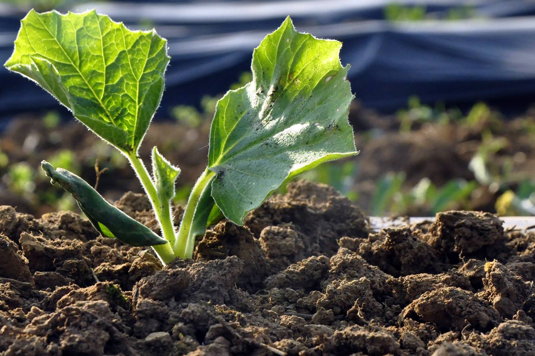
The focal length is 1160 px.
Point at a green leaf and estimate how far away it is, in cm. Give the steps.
Pixel: (279, 119)
Opposite edges: (223, 214), (330, 40)
Apparent span = √((330 − 223)² + (214 − 40)²) = 204 px
True span ≈ 7.5 cm
Distance from the camera = focal length × true span ÷ apparent span = 1160 × 7.5 ÷ 204 = 42.6 cm
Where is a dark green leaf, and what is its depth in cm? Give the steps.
Pixel: (102, 210)
Opposite edges: (41, 164), (159, 244)
Apparent span = √((159 − 41)² + (244 − 164)²) = 143 px
True span ≈ 5.1 cm
Distance from the camera = focal length × true span ÷ apparent span = 1160 × 5.1 ÷ 143 = 41.4 cm
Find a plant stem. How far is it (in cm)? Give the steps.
Pixel: (157, 209)
Opposite edges: (136, 153), (173, 259)
Apparent span = √((173 − 136)² + (259 − 153)²) = 112 px
True span ≈ 4.3 cm
Distance from the camera = focal length × true span ÷ apparent span = 1160 × 4.3 ÷ 112 = 44.5 cm
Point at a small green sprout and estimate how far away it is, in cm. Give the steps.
Pixel: (238, 127)
Opposite edges: (7, 65), (355, 148)
Apparent span = √((355 − 7)² + (148 − 65)²) = 358 px
True span ≈ 13.3 cm
Distance from the camera = focal length × true span ÷ apparent span = 1160 × 13.3 ÷ 358 = 43.1 cm
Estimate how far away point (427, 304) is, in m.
0.407
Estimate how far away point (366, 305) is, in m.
0.415
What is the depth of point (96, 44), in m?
0.436
